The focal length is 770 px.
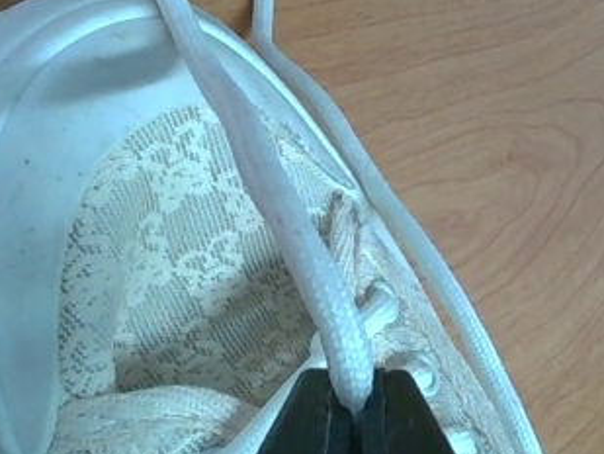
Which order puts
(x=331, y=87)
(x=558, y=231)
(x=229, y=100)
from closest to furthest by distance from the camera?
1. (x=229, y=100)
2. (x=331, y=87)
3. (x=558, y=231)

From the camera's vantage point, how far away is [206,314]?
0.497 feet

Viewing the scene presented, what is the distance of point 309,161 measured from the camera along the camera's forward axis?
0.155m

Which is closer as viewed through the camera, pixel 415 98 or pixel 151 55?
pixel 151 55

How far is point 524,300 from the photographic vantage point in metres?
0.251

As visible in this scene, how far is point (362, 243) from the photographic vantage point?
0.156 m

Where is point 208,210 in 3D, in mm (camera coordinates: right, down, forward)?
(-18, -3, 148)

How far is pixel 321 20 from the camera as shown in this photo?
0.726ft

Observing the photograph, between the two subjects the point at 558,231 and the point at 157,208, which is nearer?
the point at 157,208

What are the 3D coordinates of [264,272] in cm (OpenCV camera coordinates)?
(-0.7, 0.9, 15.8)

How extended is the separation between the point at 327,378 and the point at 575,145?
214 millimetres

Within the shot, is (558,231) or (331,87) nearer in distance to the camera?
(331,87)

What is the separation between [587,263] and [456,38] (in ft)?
0.308

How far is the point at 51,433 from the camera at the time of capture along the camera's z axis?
4.90 inches

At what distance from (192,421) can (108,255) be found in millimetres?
31

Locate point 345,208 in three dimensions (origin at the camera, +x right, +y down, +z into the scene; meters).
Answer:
(0.009, -0.004, 0.158)

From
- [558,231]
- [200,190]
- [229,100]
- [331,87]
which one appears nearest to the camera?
[229,100]

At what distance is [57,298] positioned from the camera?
12.5cm

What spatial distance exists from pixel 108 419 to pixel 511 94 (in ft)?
0.611

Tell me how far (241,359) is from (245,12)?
4.02 inches

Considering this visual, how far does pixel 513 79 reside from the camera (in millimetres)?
263

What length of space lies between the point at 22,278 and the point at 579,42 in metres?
0.239

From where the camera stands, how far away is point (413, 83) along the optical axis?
9.35 inches
